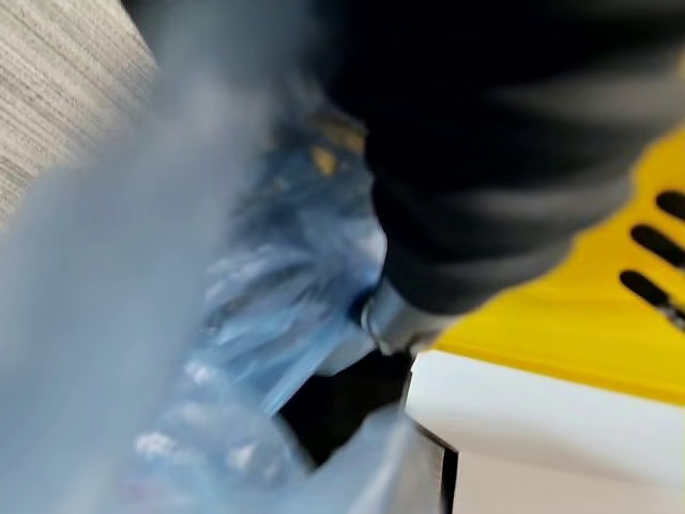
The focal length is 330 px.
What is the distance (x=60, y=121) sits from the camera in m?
0.475

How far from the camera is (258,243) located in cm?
13.1

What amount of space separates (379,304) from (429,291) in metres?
0.017

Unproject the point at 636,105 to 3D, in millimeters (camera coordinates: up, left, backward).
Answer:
(18, -31, -35)

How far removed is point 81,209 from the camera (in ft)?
0.402

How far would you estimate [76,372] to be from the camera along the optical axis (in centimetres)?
10.9

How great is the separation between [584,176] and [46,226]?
0.549 feet

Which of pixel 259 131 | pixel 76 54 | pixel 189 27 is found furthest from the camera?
pixel 76 54

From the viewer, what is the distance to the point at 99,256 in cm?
11.7

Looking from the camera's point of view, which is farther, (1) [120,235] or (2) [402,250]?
(1) [120,235]

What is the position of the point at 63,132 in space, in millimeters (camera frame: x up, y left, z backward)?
(209, 409, -477)

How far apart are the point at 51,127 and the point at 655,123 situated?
65.4 centimetres

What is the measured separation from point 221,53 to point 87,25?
2.152ft

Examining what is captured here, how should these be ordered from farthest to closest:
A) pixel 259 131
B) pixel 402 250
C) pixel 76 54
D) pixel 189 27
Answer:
pixel 76 54, pixel 259 131, pixel 189 27, pixel 402 250

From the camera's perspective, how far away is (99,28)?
52.3 centimetres

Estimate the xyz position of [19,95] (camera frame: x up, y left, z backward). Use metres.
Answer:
(0.248, 0.448, -0.446)

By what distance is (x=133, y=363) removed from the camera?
0.115m

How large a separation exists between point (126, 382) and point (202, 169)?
78 millimetres

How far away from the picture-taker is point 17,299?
0.376 feet

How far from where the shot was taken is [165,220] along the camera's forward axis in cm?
11.8

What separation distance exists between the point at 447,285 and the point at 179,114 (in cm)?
9.4

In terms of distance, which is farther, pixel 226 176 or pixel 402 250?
pixel 226 176
